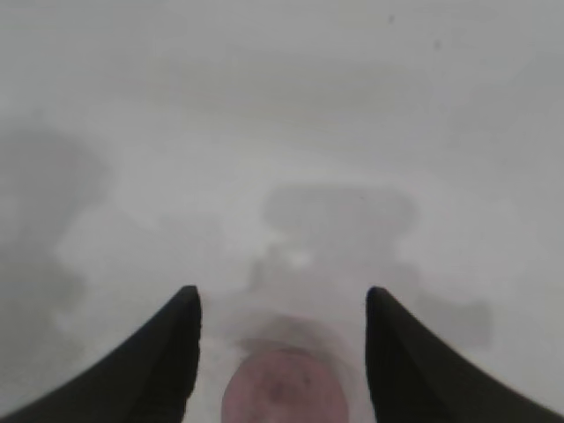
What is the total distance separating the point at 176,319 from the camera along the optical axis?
99mm

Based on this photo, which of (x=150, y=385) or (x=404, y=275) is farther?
(x=404, y=275)

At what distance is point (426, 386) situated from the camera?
0.080 m

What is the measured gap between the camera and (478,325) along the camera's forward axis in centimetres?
23.3

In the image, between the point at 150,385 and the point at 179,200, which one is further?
the point at 179,200

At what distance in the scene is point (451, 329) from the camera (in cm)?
23.4

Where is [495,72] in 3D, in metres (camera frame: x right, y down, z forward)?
(0.115, -0.070, 0.248)

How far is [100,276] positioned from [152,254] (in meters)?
0.033

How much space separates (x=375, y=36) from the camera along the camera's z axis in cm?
26.0

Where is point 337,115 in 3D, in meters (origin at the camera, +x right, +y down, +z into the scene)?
(0.030, -0.049, 0.257)

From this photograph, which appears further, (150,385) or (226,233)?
(226,233)

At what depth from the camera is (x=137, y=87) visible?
27.7 centimetres

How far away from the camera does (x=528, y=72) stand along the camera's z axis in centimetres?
24.6

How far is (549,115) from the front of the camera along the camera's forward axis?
9.53 inches

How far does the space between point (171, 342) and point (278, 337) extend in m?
0.162

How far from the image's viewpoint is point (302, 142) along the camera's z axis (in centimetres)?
25.8

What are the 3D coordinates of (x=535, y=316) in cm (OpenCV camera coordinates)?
(12.6, 5.8, 23.0)

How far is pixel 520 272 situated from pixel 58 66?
0.294 metres

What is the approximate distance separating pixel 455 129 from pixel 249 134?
11.4 cm

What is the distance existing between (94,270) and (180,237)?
0.178 feet

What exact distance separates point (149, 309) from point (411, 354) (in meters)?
0.200
